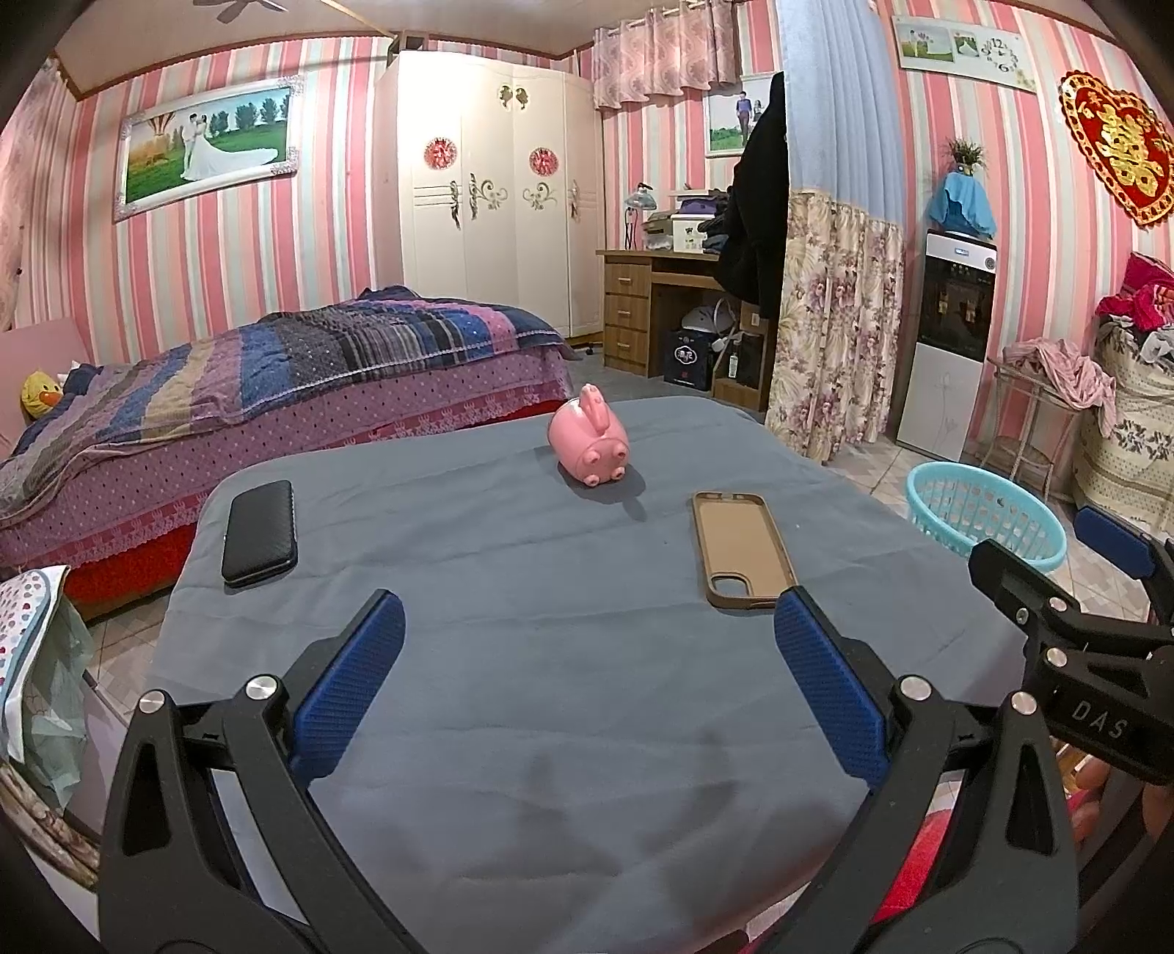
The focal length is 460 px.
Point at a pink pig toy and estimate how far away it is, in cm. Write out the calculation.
Location: (591, 448)
Endpoints: (563, 404), (615, 481)
Span in pixels = √((615 − 563)² + (481 − 404)²) = 93 px
Physical span ≈ 9.5 cm
Depth = focal length × physical span ÷ span in pixels = 460 × 9.5 ÷ 93 = 47.0 cm
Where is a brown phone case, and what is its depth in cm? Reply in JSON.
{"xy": [743, 549], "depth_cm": 36.8}
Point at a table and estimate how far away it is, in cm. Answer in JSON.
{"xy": [514, 661], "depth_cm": 27.0}
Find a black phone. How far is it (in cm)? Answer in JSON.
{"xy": [259, 522], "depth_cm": 36.6}
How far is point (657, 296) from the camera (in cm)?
240.2
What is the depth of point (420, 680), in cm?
25.2
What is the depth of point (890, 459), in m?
1.628
